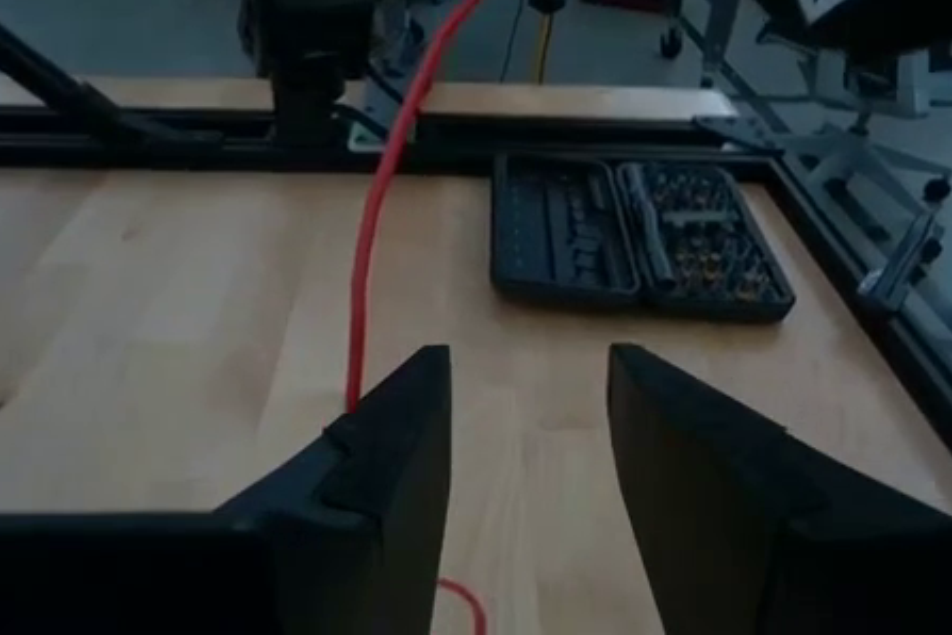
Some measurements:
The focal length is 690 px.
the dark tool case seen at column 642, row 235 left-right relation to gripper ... Right
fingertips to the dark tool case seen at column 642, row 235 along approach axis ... 328 millimeters
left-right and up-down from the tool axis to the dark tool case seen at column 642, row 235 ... Right by 104 millimeters, down by 91 millimeters
